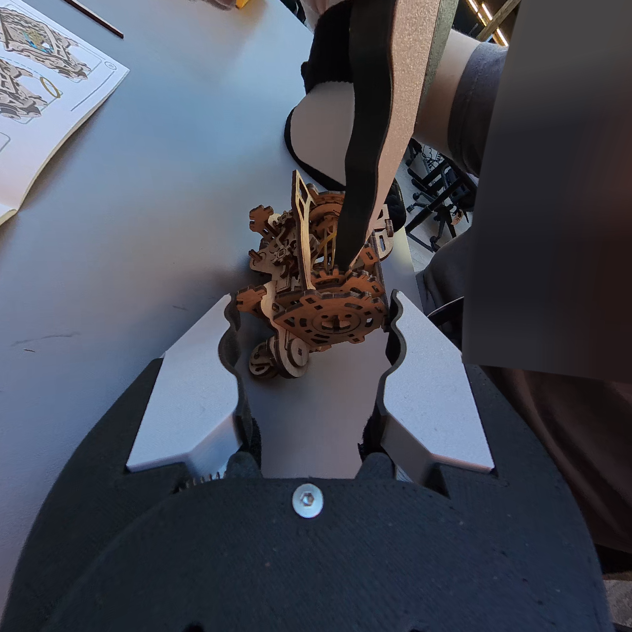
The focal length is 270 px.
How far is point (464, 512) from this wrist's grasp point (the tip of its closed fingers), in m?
0.119

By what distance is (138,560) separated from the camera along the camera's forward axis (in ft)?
0.142

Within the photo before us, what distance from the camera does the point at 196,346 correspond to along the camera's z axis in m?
0.094

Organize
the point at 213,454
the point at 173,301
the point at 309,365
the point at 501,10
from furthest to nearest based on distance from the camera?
the point at 501,10
the point at 309,365
the point at 173,301
the point at 213,454

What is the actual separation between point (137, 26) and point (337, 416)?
13.64 inches

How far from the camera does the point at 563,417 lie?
0.215 m

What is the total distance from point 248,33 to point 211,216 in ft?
1.122

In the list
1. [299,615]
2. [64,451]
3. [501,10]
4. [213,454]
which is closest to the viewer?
[299,615]

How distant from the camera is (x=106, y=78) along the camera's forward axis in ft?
0.579

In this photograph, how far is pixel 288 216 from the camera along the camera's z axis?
152 mm

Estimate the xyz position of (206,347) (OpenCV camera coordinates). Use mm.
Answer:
(-39, 11, 94)

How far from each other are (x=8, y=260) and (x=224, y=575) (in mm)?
144

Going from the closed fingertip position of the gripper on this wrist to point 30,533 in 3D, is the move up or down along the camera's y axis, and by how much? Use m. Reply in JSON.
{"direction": "down", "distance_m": 0.055}

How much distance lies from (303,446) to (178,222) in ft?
0.502

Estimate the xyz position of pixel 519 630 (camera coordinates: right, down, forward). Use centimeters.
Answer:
(2.8, 4.4, 3.7)

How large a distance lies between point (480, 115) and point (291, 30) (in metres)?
0.414

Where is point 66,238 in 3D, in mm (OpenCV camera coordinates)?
(-116, -36, 124)

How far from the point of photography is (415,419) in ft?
0.226

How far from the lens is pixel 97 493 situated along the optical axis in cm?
5.5

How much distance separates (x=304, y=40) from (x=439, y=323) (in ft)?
1.828

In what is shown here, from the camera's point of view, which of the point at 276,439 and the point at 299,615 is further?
the point at 276,439

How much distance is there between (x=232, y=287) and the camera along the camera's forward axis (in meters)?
0.166

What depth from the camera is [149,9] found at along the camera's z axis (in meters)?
0.238

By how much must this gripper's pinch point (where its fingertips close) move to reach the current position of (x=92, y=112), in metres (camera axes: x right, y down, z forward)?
(-0.132, -0.107, 0.004)

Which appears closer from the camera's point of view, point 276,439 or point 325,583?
point 325,583

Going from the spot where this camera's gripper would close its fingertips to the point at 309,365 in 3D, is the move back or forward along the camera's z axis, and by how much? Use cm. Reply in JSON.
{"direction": "forward", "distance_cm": 2.3}

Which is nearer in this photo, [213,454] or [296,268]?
[213,454]
